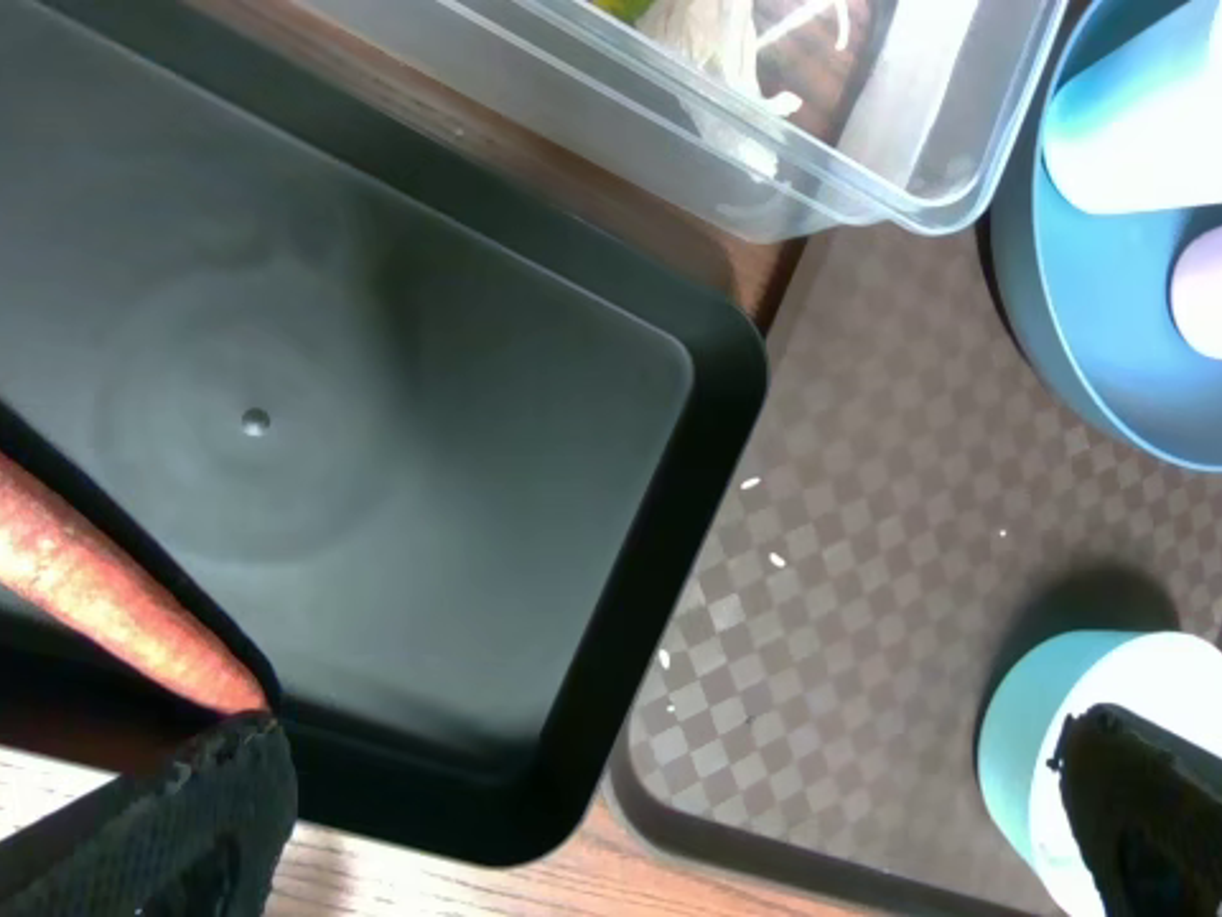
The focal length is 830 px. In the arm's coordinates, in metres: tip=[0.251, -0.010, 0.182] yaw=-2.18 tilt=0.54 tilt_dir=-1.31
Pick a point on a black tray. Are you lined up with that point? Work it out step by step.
Black tray: pixel (385, 403)
Where the gripper would land: (459, 530)
Error right in the picture ≈ -0.022 m
Error up in the picture ≈ 0.041 m
Picture right, in the arm's axes = (cos(yaw), sin(yaw)) = (cos(-2.18), sin(-2.18)) = (-0.572, -0.820)
Picture up, in the arm's axes = (-sin(yaw), cos(yaw)) = (0.820, -0.572)
Move = error right · picture right + error up · picture up = -0.022 · (-0.572, -0.820) + 0.041 · (0.820, -0.572) = (0.046, -0.005) m
Goal = tip + move = (0.251, -0.010) + (0.046, -0.005) = (0.297, -0.015) m
Distance to move = √(0.046² + (-0.005)²) = 0.046 m
Lined up (within 0.02 m)? 0.046 ≥ 0.02, so no
